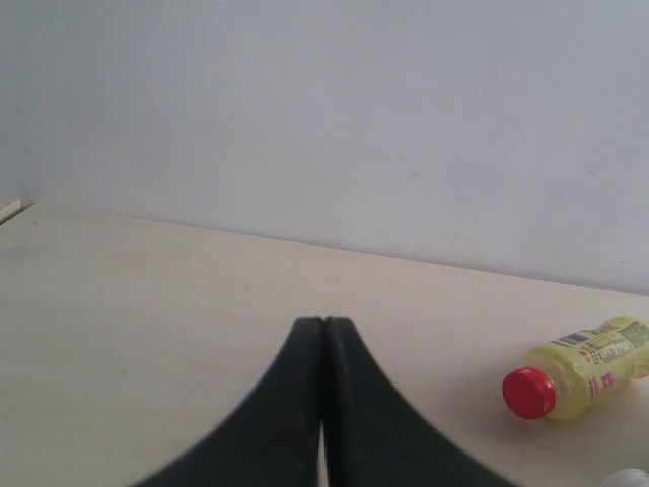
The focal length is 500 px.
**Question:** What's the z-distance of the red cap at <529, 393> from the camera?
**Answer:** 423 mm.

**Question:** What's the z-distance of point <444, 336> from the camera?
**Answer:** 549 mm.

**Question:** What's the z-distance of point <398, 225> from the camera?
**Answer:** 690 mm.

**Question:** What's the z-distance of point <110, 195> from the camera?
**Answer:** 690 mm.

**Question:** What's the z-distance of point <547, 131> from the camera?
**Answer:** 623 mm.

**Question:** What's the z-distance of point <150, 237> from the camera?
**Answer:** 658 mm.

